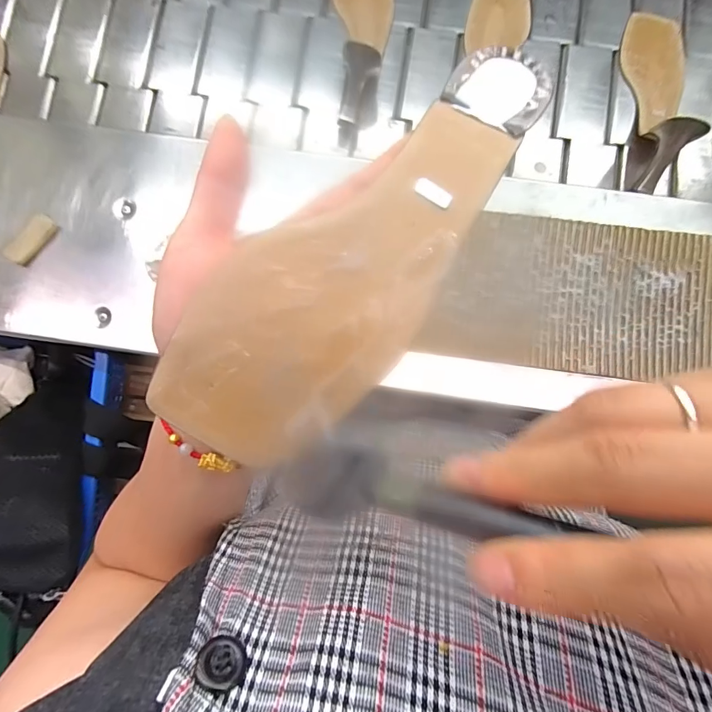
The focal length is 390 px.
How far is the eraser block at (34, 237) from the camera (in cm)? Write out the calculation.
Endpoints: (51, 218), (11, 262)
Physical span ≈ 6.4 cm
Span in the image = sqrt((51 - 11)^2 + (262 - 218)^2) = 59 px
Depth = focal length * physical span / span in the image = 390 * 6.4 / 59 = 42.3 cm
